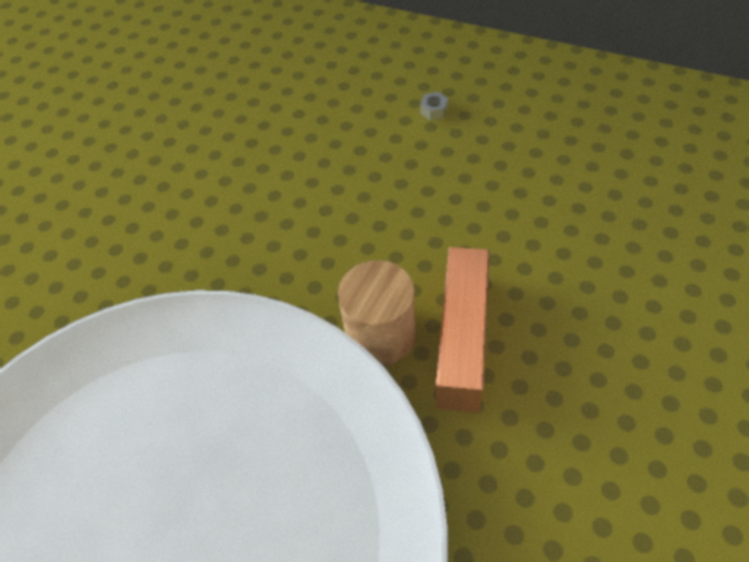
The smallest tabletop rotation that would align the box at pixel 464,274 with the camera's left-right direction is 82 degrees.
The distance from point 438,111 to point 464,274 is 4.6 in.
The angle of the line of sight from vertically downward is 34 degrees.
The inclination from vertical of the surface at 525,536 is 90 degrees.
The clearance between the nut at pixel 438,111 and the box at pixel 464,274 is 3.9 in.
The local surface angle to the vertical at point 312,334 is 59 degrees.
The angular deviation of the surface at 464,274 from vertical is 90 degrees.
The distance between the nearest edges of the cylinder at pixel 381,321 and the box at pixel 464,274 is 0.4 in.
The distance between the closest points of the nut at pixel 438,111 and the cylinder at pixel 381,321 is 4.6 in.
